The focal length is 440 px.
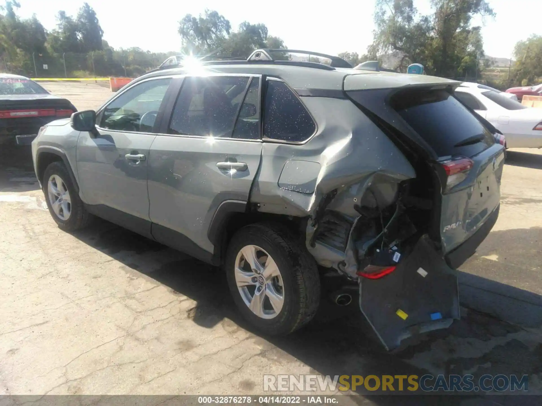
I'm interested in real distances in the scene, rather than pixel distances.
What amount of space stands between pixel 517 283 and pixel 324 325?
6.46ft

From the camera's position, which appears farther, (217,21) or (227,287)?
(217,21)

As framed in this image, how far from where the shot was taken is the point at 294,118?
2.96 metres

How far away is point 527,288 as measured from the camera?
3.90m

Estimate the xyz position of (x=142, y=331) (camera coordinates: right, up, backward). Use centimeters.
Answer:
(-95, -96, -324)

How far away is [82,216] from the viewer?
193 inches

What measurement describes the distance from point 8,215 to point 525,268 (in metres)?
6.08

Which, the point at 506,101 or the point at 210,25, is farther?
the point at 210,25

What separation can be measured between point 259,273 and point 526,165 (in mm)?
8061

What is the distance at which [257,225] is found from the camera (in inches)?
122

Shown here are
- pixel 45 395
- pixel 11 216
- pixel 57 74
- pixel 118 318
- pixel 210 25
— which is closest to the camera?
pixel 45 395

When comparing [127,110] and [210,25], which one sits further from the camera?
[210,25]

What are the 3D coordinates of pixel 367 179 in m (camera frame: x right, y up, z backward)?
(0.55, 0.13, -2.51)

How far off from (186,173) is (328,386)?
6.05 feet

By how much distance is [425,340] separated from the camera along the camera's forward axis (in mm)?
3158

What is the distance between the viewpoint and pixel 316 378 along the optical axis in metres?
2.79

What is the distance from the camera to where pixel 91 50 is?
67375 millimetres

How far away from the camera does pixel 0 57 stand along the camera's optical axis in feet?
162

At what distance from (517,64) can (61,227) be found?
40.6 meters

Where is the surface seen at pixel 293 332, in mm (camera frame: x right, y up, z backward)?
(164, -948, -3195)

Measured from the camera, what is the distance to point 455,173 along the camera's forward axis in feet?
8.66

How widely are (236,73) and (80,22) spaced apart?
74389 millimetres

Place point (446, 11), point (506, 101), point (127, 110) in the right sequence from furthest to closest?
point (446, 11) → point (506, 101) → point (127, 110)
